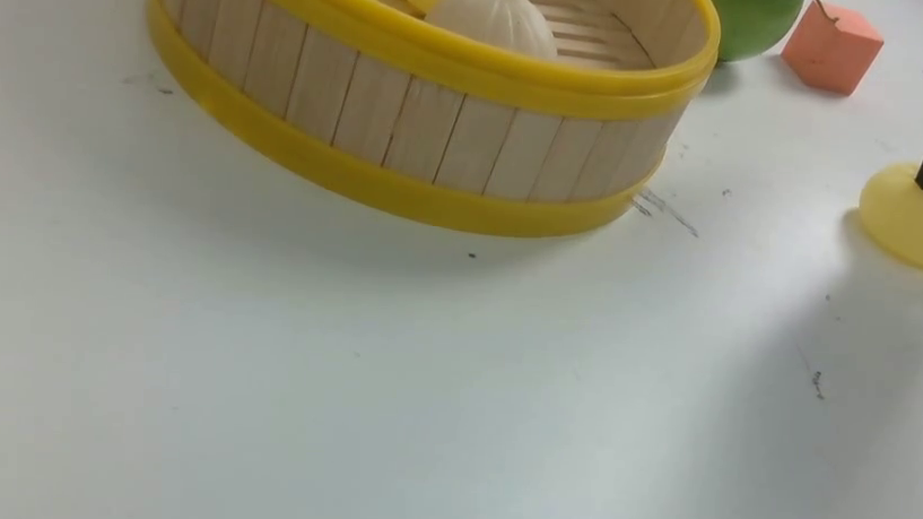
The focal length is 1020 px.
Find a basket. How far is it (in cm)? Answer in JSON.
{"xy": [501, 144], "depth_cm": 35.4}
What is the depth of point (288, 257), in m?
0.331
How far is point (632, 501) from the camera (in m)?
0.309
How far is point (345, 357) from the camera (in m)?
0.308
